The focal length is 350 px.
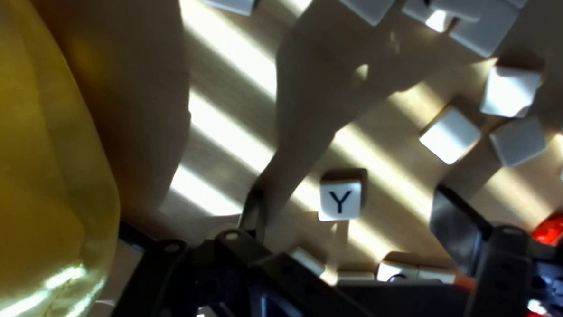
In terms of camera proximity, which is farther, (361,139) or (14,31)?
(361,139)

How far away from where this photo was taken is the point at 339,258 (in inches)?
6.77

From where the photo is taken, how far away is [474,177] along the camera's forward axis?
155 mm

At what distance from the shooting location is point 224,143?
0.494 ft

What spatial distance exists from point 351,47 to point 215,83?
0.055 m

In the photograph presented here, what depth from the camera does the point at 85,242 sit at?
129 millimetres

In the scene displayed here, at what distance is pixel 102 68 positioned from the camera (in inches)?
5.49

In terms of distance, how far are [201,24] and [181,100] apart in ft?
0.101

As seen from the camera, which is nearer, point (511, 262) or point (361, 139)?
point (511, 262)

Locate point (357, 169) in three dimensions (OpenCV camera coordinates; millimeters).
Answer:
(34, 5, 154)

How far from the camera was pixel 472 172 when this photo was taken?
154 millimetres

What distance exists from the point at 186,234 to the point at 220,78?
0.077m

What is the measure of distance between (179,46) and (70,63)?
4.4cm

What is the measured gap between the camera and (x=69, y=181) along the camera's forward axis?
130 mm

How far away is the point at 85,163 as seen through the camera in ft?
0.437

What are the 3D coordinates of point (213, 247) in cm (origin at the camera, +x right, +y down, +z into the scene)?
(-2.3, 3.0, 11.8)

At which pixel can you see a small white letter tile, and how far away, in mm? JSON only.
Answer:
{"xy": [340, 200], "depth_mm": 155}

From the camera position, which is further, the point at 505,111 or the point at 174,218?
the point at 174,218
